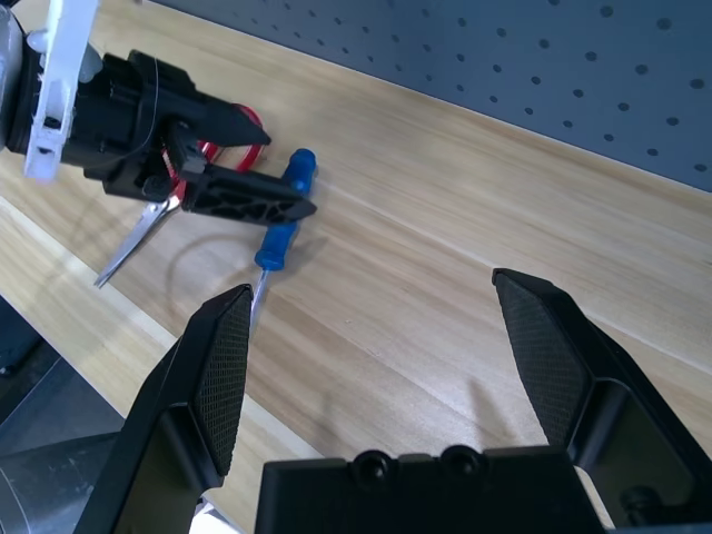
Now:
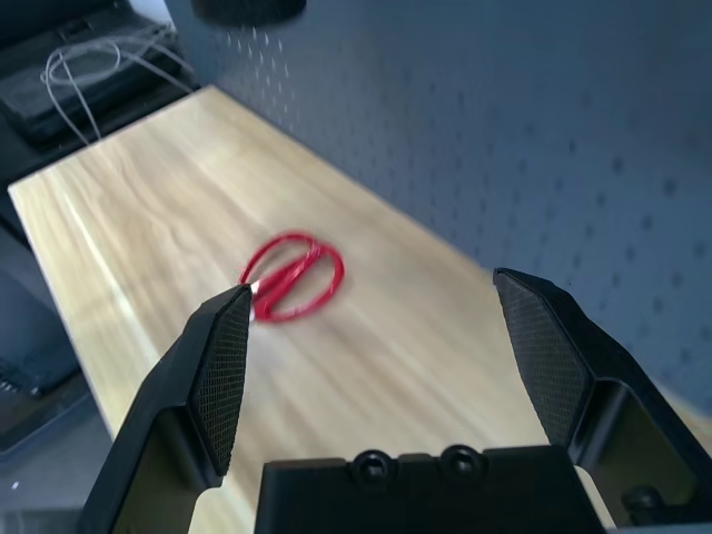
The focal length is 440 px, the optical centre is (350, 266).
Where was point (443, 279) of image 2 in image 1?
[366, 113]
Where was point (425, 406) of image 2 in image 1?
[373, 240]
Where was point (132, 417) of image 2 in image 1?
on the gripper
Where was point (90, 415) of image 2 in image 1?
[69, 376]
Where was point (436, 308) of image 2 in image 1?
[365, 143]
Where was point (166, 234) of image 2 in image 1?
hidden
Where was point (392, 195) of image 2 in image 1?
[291, 36]
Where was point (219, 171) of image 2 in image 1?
hidden
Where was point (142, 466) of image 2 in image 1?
on the gripper
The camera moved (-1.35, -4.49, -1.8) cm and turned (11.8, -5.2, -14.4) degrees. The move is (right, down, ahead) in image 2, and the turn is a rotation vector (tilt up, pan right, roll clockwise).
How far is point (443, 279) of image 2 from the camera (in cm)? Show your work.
Match in image 1: (366, 113)
Lens distortion: small
With the camera's turn undone = (366, 113) rotated by (-11.8, 5.2, 14.4) degrees = (430, 220)
Disparity in y = 220 - 279 = -59 px
Pixels from centre = 220 - 266 = -46 px
Depth = (focal length * move down - pixels from centre * move ahead) / disparity = (440 * (-4.49) - (-46) * (-1.8)) / (-59) = (-1975.6 - 82.8) / (-59) = -2058.4 / (-59) = 34.9 cm
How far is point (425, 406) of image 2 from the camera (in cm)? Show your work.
Match in image 1: (373, 240)
Lens distortion: small
With the camera's turn undone = (373, 240) rotated by (-11.8, 5.2, 14.4) degrees = (408, 342)
Disparity in y = 342 - 406 = -64 px
Pixels from centre = 342 - 266 = 76 px
Depth = (focal length * move down - pixels from centre * move ahead) / disparity = (440 * (-4.49) - 76 * (-1.8)) / (-64) = (-1975.6 - (-136.8)) / (-64) = -1838.8 / (-64) = 28.7 cm
